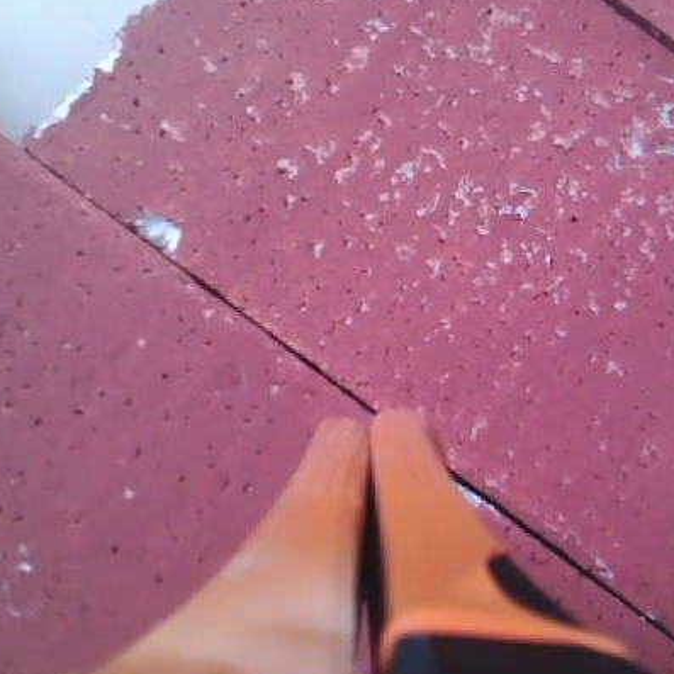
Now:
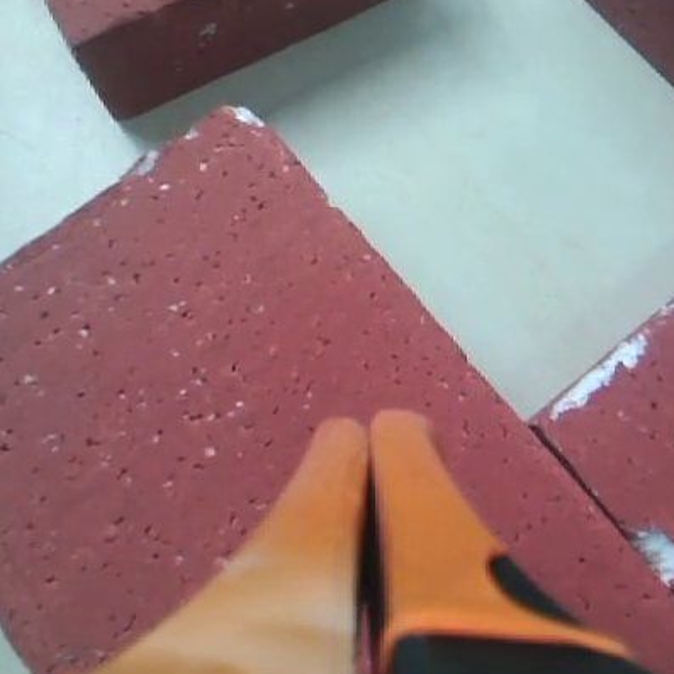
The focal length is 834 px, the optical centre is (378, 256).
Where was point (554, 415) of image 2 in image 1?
[38, 133]
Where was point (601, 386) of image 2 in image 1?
[82, 95]
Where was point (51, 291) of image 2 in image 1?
out of view
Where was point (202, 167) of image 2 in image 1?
out of view
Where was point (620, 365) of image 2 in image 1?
[98, 72]
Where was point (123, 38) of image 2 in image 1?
out of view
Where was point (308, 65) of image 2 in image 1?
out of view
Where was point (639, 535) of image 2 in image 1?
[134, 224]
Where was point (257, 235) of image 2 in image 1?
out of view
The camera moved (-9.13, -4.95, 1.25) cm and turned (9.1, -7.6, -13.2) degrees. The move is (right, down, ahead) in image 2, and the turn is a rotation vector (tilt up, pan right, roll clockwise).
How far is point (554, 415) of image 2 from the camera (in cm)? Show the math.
Match in image 1: (38, 133)
Lens distortion: small
Without the rotation = (38, 133) rotated by (-9.1, 7.6, 13.2) degrees = (184, 210)
Parallax in x = 184 − 554 = -370 px
Pixels from centre = 184 − 378 = -194 px
Depth = (focal length × move right − pixels from centre × move ahead) / parallax = (834 × (-9.13) − (-194) × 1.25) / (-370) = (-7614.42 − (-242.5)) / (-370) = -7371.92 / (-370) = 19.9 cm
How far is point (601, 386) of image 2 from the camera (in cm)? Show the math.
Match in image 1: (82, 95)
Lens distortion: small
Without the rotation = (82, 95) rotated by (-9.1, 7.6, 13.2) degrees = (233, 184)
Parallax in x = 233 − 601 = -368 px
Pixels from centre = 233 − 378 = -145 px
Depth = (focal length × move right − pixels from centre × move ahead) / parallax = (834 × (-9.13) − (-145) × 1.25) / (-368) = (-7614.42 − (-181.25)) / (-368) = -7433.17 / (-368) = 20.2 cm
